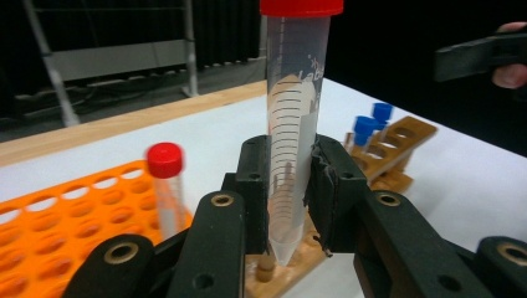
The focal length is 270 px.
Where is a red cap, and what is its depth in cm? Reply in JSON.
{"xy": [165, 152], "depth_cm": 14.9}
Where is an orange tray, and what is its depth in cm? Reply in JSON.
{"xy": [57, 220], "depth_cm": 19.7}
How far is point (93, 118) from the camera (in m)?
1.550
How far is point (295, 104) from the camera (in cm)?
6.9
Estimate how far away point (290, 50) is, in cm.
6.3
